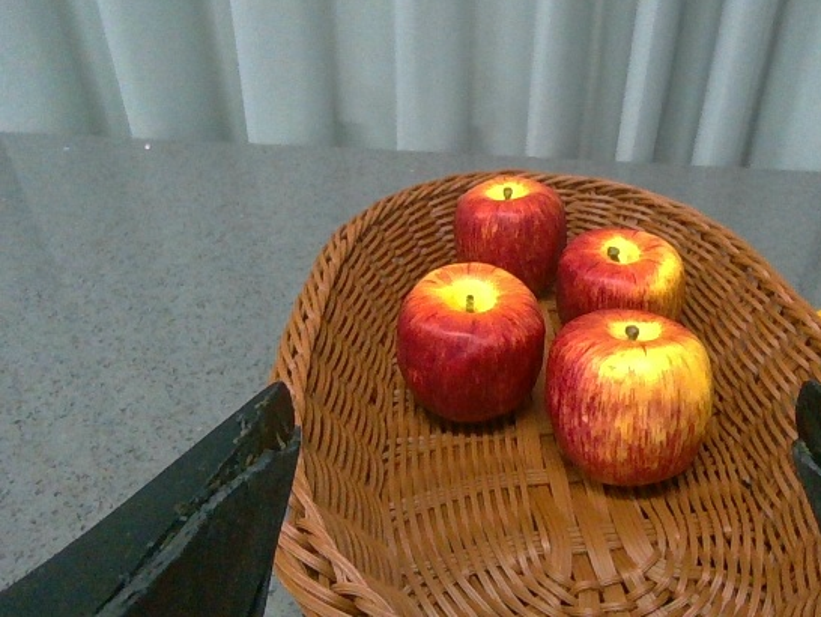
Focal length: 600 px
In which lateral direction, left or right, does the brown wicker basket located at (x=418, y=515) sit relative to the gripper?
That's left.
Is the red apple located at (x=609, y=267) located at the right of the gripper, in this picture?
Yes.
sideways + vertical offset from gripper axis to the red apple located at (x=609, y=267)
Move 0.057 m right and 0.084 m down.
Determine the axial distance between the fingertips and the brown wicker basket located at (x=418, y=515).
0.081 m ahead.
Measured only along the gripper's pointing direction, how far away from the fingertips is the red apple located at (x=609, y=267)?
Close to 0.186 m.
